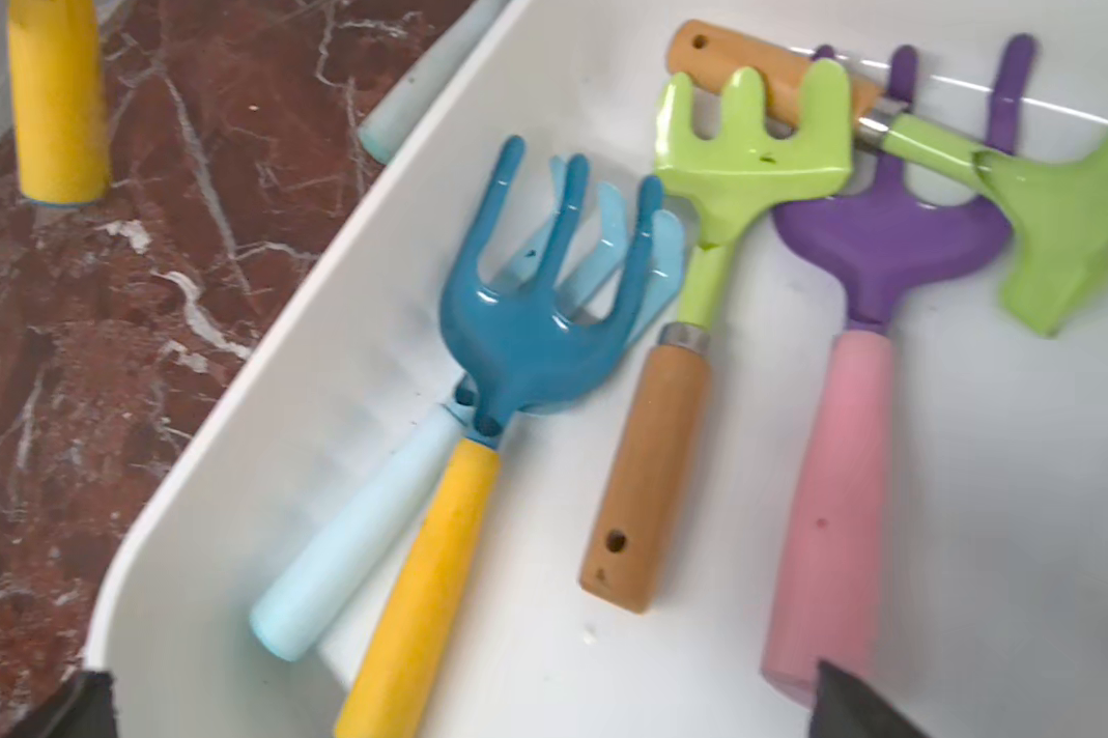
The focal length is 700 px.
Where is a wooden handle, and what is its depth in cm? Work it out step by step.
Pixel: (668, 407)
Opposite edges: (611, 602), (688, 349)
Span in the image = √((688 - 611)² + (602 - 349)²) = 264 px
True span ≈ 7.9 cm
Depth = focal length × true span / span in the image = 700 × 7.9 / 264 = 20.9 cm
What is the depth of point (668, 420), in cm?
22.5
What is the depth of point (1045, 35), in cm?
22.7
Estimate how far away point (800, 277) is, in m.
0.25
